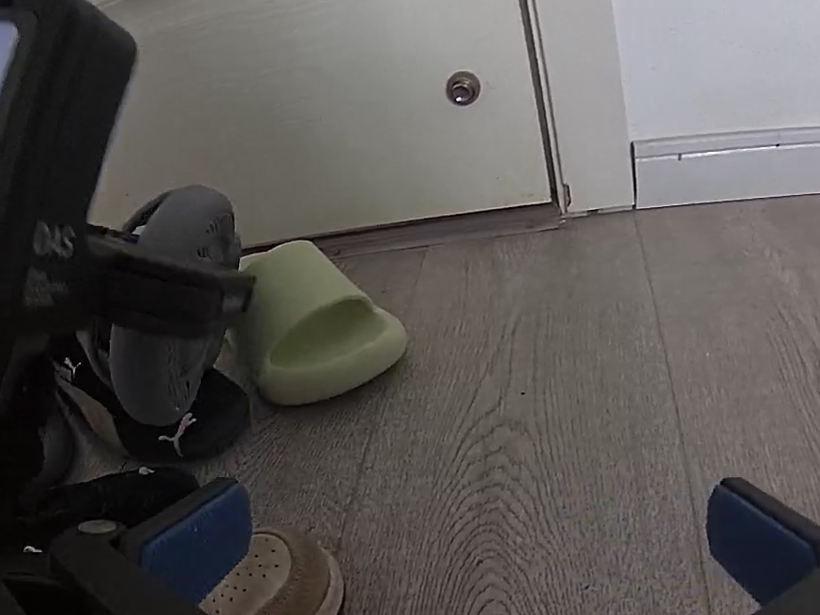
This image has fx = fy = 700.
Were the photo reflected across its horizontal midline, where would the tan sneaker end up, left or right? left
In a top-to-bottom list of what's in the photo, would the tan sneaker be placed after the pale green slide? yes
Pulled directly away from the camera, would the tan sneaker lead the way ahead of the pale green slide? no
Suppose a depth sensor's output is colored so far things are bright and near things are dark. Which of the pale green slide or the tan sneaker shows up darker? the tan sneaker
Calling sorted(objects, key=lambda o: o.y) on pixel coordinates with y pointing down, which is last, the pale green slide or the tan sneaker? the tan sneaker
